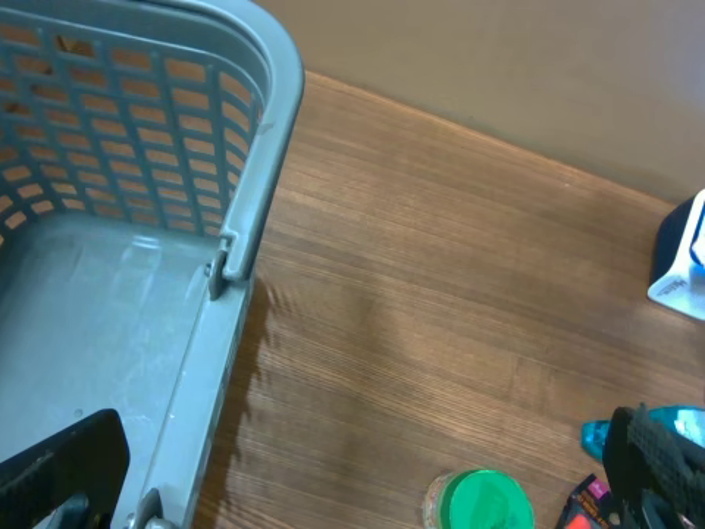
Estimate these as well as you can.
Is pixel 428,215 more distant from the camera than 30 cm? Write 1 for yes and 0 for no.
1
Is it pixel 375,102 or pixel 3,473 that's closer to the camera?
Pixel 3,473
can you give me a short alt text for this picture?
a blue-grey plastic basket on a wooden surface, with a green-lidded container and a few other items nearby.
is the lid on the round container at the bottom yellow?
no, it's green
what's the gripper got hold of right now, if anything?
it doesn't seem to be holding anything, as its black fingers are spread wide apart.
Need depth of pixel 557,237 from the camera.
About 56.5 cm
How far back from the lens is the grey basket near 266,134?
About 22.2 cm
